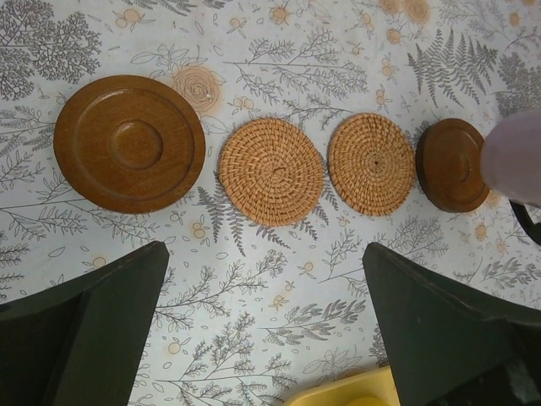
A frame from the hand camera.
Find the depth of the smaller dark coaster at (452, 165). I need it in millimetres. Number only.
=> 375
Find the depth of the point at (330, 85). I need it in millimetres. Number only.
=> 333
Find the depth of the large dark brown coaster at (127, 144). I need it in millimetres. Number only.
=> 255
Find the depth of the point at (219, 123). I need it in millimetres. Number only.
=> 289
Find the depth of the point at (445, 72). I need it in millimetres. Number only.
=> 391
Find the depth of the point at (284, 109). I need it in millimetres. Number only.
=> 312
